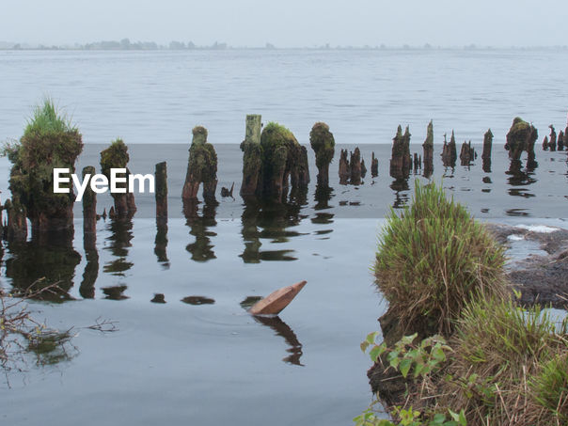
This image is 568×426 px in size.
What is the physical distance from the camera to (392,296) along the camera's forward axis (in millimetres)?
9059

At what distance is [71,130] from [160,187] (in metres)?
2.32

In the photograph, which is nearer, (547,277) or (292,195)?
(547,277)

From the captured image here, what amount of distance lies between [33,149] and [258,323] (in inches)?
267

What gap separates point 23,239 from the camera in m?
16.4

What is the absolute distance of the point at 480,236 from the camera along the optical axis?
895 cm

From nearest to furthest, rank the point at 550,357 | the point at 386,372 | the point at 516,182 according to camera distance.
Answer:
1. the point at 550,357
2. the point at 386,372
3. the point at 516,182

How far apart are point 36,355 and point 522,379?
6596 millimetres

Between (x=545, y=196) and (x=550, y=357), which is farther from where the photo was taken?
(x=545, y=196)

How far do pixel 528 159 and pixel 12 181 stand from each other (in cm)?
1834

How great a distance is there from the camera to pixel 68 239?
656 inches

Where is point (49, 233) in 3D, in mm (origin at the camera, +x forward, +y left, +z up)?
(16952, 4918, -438)

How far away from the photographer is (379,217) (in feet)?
64.5

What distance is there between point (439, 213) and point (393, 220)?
509 mm

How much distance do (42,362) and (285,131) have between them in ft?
40.7

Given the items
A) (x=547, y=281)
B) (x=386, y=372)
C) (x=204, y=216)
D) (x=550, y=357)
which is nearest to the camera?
(x=550, y=357)

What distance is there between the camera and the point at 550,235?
1543 cm

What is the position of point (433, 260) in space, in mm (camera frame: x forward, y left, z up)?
(8715, -1526, -481)

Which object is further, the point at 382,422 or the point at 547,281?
the point at 547,281

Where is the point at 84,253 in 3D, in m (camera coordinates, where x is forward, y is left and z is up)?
(15.71, 3.87, -0.79)

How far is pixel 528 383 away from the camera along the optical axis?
20.5ft

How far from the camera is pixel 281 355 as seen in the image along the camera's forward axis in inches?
426

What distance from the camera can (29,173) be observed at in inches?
647
